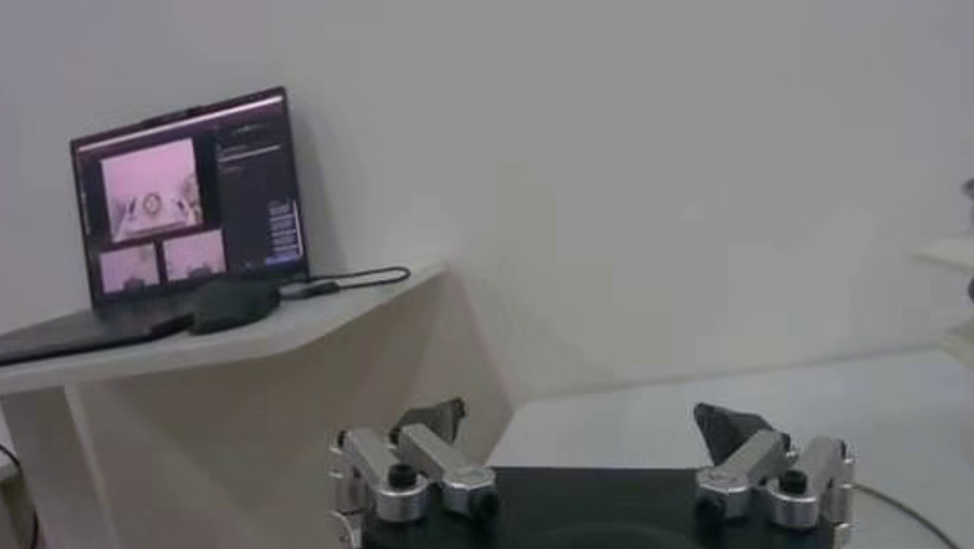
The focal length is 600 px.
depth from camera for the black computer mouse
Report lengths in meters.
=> Approximately 0.515 metres.
